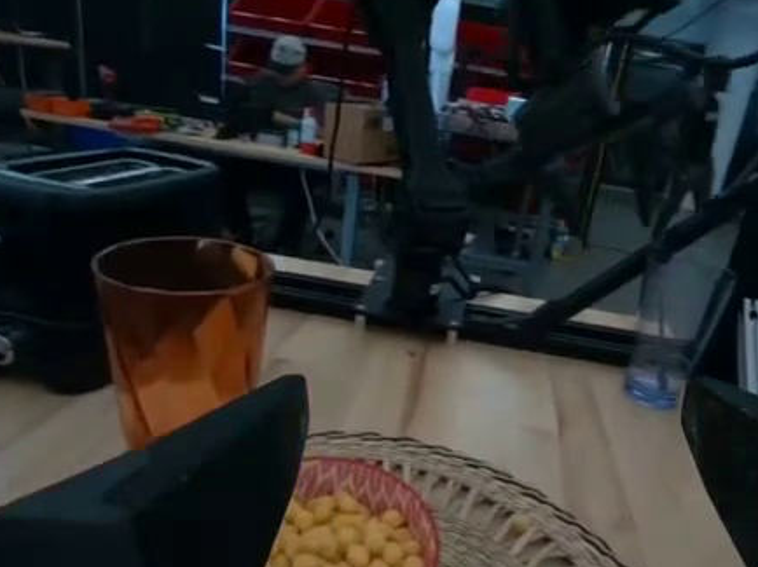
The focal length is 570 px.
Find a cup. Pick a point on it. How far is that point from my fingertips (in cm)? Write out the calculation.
Where the fingertips would meet: pixel (508, 407), depth ≈ 11.0 cm
Cup: pixel (180, 339), depth ≈ 28.4 cm
Forward = object depth - fingertip depth = 28.4 - 11.0 = 17.4 cm
Right of the fingertips ≈ -14.9 cm
Down from the fingertips ≈ -0.3 cm
Distance = √(forward² + right² + down²) = √(17.4² + (-14.9)² + (-0.3)²) = 22.9 cm
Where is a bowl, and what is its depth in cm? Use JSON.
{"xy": [351, 539], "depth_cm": 27.8}
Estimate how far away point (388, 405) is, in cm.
50.7
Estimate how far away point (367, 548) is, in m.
0.276
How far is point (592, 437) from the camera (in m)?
0.510
